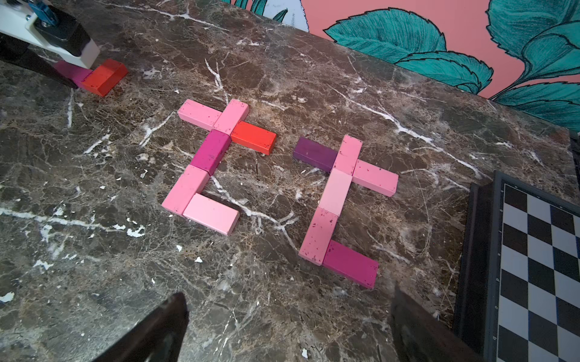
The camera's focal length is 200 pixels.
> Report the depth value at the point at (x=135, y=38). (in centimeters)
about 38.0 centimetres
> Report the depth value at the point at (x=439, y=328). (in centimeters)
about 7.1 centimetres
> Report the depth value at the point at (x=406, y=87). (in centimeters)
about 37.8 centimetres
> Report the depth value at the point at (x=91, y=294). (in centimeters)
about 21.8 centimetres
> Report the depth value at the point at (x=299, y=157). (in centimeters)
about 29.5 centimetres
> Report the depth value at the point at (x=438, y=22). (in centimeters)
about 35.8 centimetres
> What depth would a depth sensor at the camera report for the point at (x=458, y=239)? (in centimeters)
about 27.0 centimetres
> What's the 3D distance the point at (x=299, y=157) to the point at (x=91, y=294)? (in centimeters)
about 28.3 centimetres
